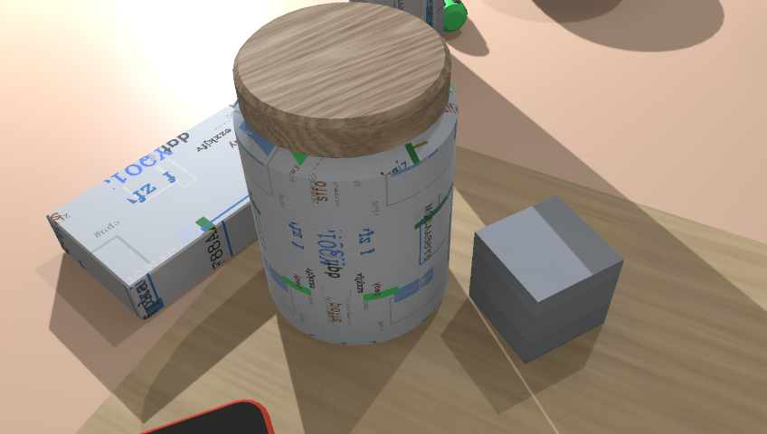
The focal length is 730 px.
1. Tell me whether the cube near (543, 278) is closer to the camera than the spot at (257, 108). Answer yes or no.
no
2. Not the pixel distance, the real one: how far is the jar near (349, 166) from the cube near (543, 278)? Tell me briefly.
Just about 3.4 in.
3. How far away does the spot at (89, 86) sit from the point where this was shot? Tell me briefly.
About 16.5 in from the camera.
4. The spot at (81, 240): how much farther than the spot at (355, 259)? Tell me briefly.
2.2 in more distance.
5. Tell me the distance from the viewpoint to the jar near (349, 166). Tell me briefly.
8.7 in.
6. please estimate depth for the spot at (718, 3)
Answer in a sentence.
Its depth is about 18.3 in.
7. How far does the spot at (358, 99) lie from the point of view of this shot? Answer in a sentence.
It's roughly 8.5 in from the lens.
